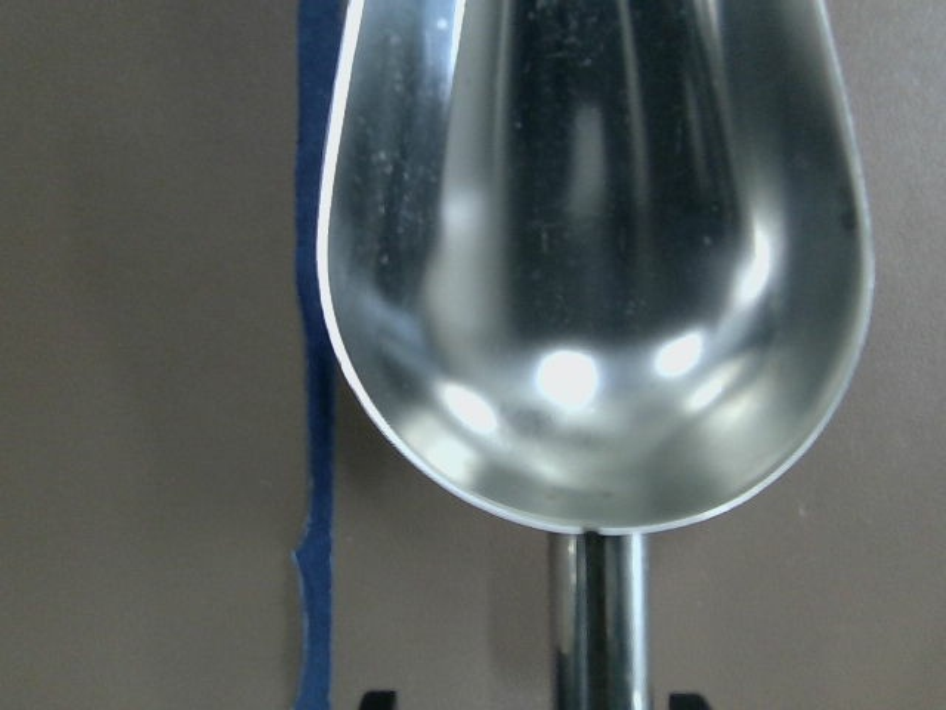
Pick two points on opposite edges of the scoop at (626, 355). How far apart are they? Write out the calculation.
Physical size ≈ 12.2 cm
Edges: (337, 355), (858, 355)
Apparent size = 858 − 337 = 521 px
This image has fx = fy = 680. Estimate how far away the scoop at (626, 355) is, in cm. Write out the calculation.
Depth = focal length × physical size ÷ apparent size = 680 × 12.2 ÷ 521 = 15.9 cm
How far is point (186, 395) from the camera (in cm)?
16.2
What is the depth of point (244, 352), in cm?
16.1
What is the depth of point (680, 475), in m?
0.15
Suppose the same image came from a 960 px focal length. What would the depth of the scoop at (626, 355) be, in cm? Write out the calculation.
Depth = focal length × physical size ÷ apparent size = 960 × 12.2 ÷ 521 = 22.5 cm
